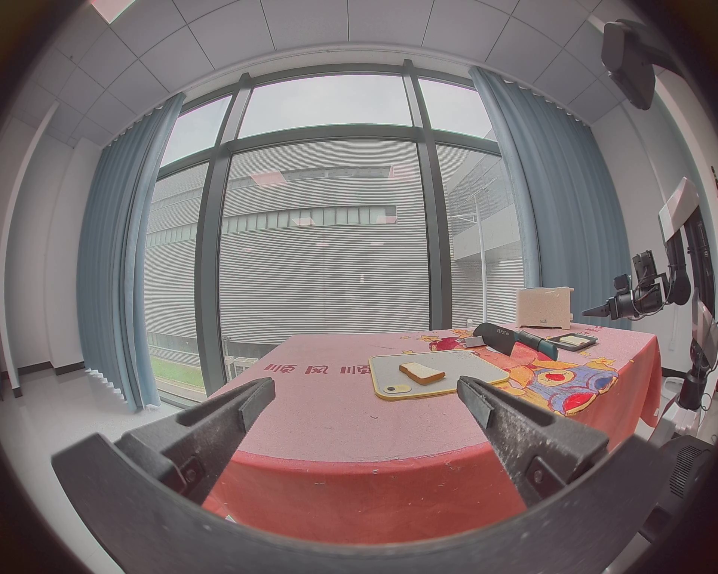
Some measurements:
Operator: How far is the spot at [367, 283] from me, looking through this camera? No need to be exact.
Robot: Roughly 114 cm from the viewpoint.
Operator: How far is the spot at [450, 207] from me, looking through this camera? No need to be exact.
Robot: Roughly 112 cm from the viewpoint.
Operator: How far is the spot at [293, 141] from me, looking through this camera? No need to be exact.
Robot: Roughly 113 cm from the viewpoint.
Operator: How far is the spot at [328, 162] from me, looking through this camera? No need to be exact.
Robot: Roughly 115 cm from the viewpoint.
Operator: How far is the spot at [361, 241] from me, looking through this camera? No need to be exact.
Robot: Roughly 114 cm from the viewpoint.
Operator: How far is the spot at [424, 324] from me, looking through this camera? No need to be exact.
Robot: Roughly 113 cm from the viewpoint.
